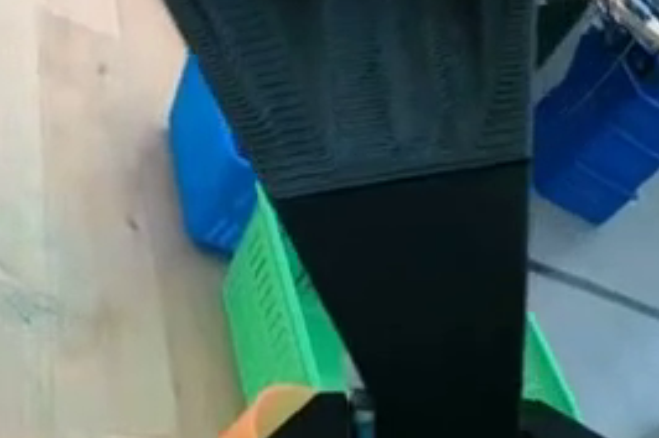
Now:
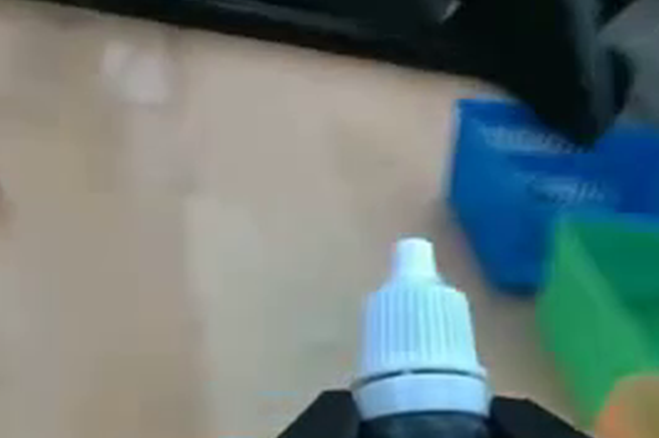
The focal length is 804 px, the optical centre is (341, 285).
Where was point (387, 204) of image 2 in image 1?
[92, 118]
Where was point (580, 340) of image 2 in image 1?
[258, 323]
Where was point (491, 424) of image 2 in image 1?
on the gripper
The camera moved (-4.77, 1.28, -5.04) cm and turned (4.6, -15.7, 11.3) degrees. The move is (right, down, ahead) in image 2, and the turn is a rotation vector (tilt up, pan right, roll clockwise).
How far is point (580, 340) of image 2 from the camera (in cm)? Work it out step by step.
Same point in image 1: (258, 323)
Lens distortion: small
With the camera's turn undone = (258, 323) rotated by (-4.6, 15.7, -11.3) degrees = (495, 383)
Parallax in x = 495 - 580 = -85 px
Pixels from centre = 495 - 341 = 154 px
Depth = (focal length * move right - pixels from centre * move ahead) / parallax = (804 * (-4.77) - 154 * (-5.04)) / (-85) = (-3835.08 - (-776.16)) / (-85) = -3058.92 / (-85) = 36.0 cm
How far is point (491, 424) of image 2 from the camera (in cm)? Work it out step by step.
Same point in image 1: it moves with the camera, so can't triangulate
Depth: about 9.7 cm
